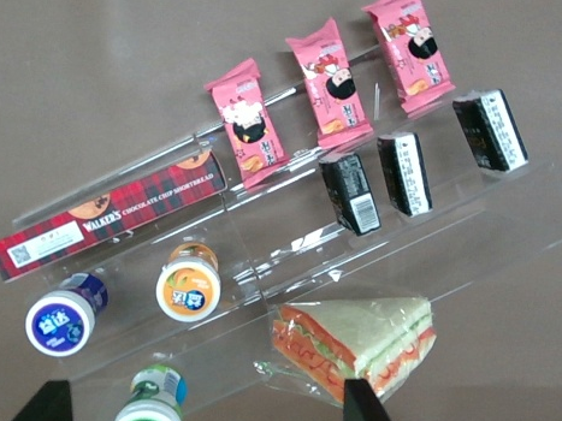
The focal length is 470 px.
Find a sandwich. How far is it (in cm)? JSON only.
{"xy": [373, 341], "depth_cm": 34.0}
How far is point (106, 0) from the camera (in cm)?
51.5
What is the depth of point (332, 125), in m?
0.481
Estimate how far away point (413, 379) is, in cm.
60.1
